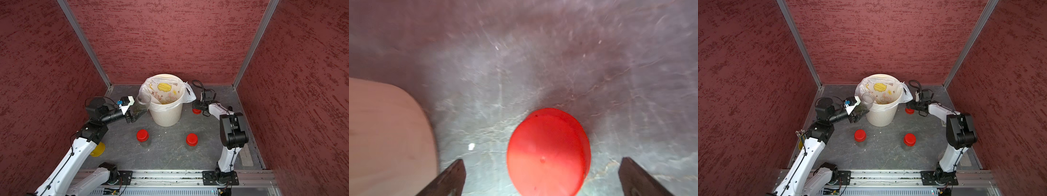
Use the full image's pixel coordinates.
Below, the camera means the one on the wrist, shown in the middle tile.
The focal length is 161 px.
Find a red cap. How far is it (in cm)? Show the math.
Pixel: (547, 158)
Edges: (509, 139), (585, 175)
Size in pixels = √((585 - 509)² + (175 - 139)²) = 84 px
Physical size ≈ 6.3 cm
Depth = focal length × physical size / size in pixels = 161 × 6.3 / 84 = 12.1 cm
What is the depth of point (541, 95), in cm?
16.3
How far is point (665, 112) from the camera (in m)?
0.13
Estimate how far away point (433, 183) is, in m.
0.07
